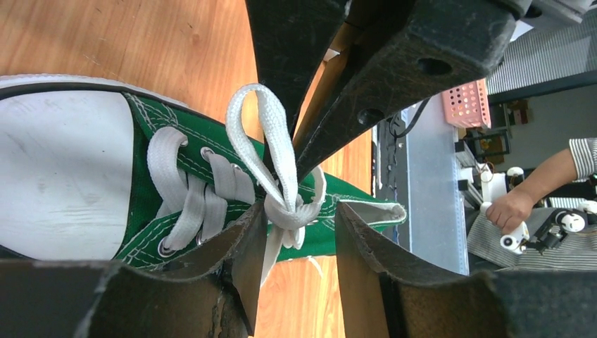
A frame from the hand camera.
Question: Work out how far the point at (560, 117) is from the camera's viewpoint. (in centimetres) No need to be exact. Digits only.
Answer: 381

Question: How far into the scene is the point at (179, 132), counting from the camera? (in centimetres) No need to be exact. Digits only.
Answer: 13

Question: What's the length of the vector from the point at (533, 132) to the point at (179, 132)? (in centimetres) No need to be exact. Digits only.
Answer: 492

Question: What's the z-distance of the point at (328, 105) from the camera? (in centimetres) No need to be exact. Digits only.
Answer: 10

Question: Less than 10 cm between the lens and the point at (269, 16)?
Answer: Yes.

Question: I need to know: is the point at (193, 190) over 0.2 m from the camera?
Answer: No.

